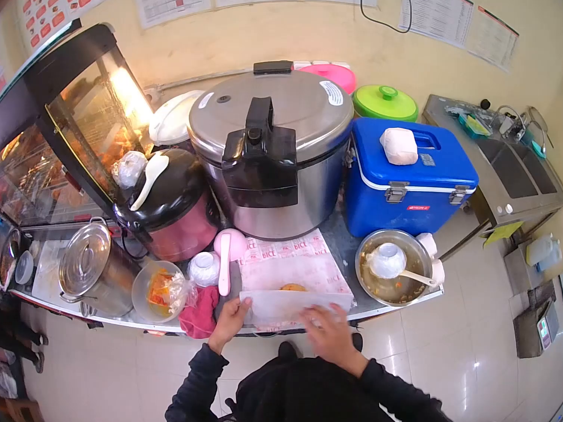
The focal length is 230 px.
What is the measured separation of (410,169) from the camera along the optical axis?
0.43m

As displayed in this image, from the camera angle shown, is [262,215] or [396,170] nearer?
[396,170]

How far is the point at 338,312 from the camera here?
42.8cm

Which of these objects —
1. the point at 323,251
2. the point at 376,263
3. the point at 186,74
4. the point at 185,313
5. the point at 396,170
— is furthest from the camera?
the point at 186,74

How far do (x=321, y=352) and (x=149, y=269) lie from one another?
0.50 metres

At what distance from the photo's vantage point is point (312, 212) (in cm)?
62.6

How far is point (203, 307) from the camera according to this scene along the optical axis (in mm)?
487

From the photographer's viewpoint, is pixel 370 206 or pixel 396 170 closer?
pixel 396 170

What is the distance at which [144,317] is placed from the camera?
50.7cm

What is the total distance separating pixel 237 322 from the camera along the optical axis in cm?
45.1

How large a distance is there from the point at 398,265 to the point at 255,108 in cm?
49.0

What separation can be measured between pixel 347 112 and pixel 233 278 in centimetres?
50.2

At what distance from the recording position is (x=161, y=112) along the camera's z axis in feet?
2.20

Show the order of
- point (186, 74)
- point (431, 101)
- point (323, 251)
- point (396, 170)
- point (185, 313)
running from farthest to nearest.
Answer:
1. point (431, 101)
2. point (186, 74)
3. point (323, 251)
4. point (185, 313)
5. point (396, 170)

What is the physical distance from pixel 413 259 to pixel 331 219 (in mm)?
277

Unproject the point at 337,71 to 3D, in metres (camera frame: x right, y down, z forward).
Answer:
(0.184, -0.477, 0.661)

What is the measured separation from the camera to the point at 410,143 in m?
0.40

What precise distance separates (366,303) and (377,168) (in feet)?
1.14

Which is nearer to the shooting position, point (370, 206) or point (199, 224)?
point (370, 206)

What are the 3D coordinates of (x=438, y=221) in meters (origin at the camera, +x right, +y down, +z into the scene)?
(0.439, 0.028, 0.534)

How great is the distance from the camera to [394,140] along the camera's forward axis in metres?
0.40

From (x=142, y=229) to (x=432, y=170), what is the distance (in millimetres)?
672

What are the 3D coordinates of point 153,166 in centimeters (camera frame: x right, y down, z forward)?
(-30.2, -10.5, 47.6)
